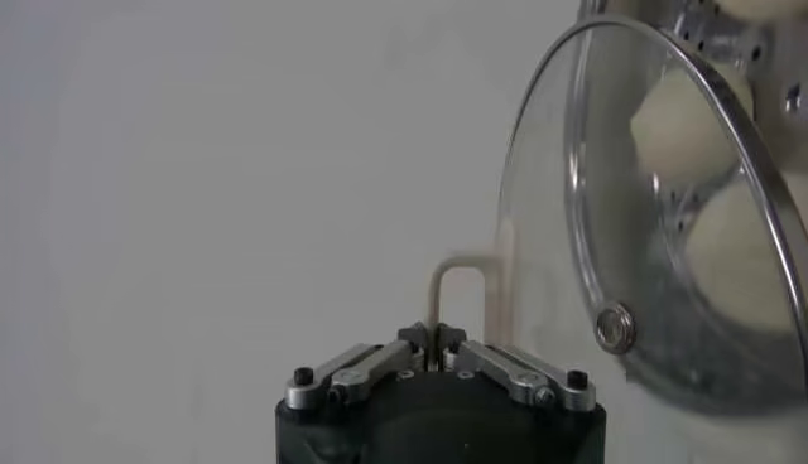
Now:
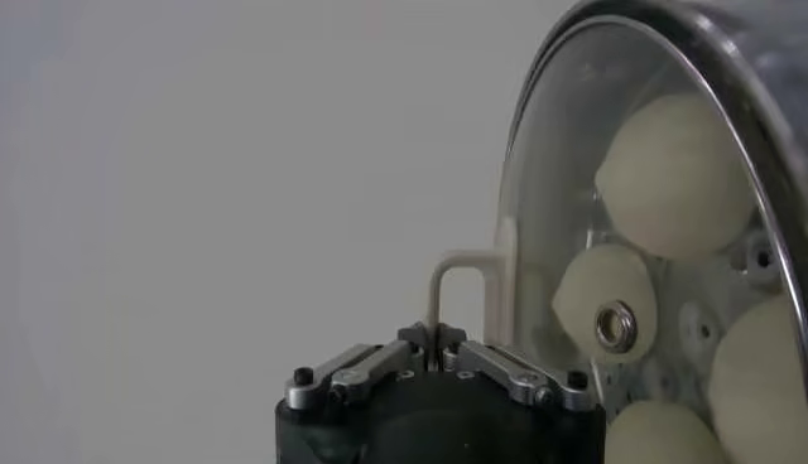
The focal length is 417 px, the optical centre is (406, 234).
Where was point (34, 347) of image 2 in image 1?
[87, 242]
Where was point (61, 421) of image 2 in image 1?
[108, 316]
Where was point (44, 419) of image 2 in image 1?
[93, 312]
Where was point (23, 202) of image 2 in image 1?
[84, 103]
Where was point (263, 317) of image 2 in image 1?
[307, 222]
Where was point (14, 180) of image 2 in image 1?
[77, 82]
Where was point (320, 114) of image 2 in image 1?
[371, 25]
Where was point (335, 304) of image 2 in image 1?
[379, 212]
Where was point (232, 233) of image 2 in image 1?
[281, 139]
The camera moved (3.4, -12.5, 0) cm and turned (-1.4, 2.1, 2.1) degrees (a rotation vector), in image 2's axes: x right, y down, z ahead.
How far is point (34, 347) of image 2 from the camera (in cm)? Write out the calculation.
Match in image 1: (87, 242)
Lens distortion: small
Without the rotation = (87, 242) rotated by (1.4, -2.1, -2.1) degrees = (63, 244)
Parallax in y = 244 − 347 = -103 px
Pixels from centre = 244 − 234 = 10 px
Depth = (focal length × move down − pixels from centre × move ahead) / parallax = (417 × (-12.5) − 10 × 0) / (-103) = (-5212.5 − 0) / (-103) = -5212.5 / (-103) = 50.6 cm
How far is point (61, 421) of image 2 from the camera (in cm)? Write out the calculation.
Match in image 1: (108, 316)
Lens distortion: small
Without the rotation = (108, 316) rotated by (1.4, -2.1, -2.1) degrees = (89, 319)
Parallax in y = 319 − 421 = -102 px
Pixels from centre = 319 − 234 = 85 px
Depth = (focal length × move down − pixels from centre × move ahead) / parallax = (417 × (-12.5) − 85 × 0) / (-102) = (-5212.5 − 0) / (-102) = -5212.5 / (-102) = 51.1 cm
